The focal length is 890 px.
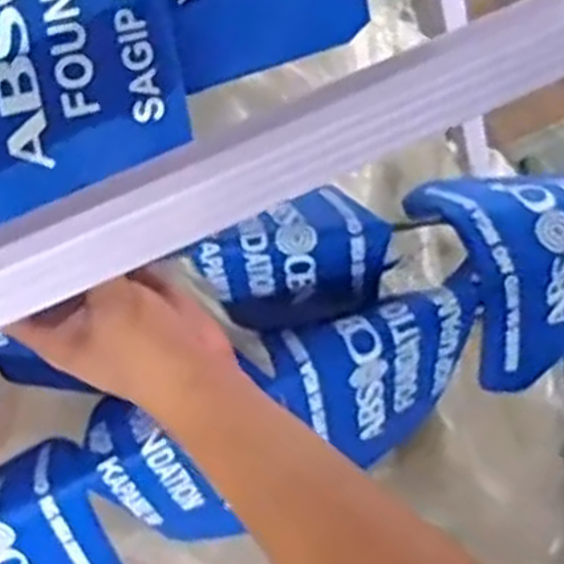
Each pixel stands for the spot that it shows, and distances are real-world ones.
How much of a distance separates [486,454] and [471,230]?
0.328 meters

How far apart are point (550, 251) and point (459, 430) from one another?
0.309 m

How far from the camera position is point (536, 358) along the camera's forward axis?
770mm

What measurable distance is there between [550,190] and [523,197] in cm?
1.9

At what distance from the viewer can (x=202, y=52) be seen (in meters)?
0.573

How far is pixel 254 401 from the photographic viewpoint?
18.54 inches

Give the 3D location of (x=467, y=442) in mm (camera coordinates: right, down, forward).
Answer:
(174, 150, 947)

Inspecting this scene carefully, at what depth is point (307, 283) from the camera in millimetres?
743

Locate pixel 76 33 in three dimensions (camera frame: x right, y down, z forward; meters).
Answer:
(-0.107, -0.129, 0.445)

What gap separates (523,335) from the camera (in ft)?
2.479

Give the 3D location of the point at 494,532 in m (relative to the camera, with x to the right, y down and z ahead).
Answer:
(0.193, 0.230, 0.941)

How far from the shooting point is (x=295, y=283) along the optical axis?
738 millimetres

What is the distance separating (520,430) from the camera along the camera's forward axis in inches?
39.34

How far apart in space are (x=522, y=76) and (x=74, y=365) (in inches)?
10.16

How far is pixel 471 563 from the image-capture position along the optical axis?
17.83 inches

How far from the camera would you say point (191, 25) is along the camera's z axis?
559 millimetres

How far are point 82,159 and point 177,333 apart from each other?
10.3 centimetres
